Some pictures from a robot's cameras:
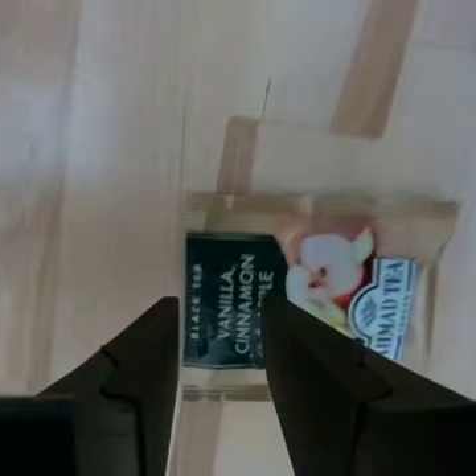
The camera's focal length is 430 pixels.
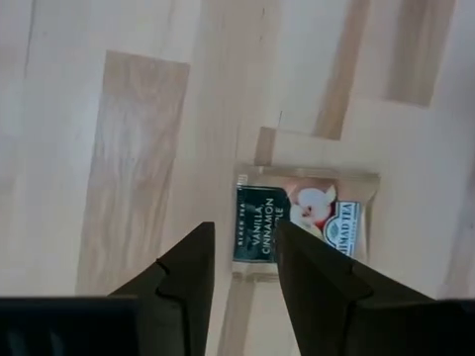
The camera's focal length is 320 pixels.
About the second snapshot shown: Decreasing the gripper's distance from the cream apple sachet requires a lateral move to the right.
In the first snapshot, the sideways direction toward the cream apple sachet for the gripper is right.
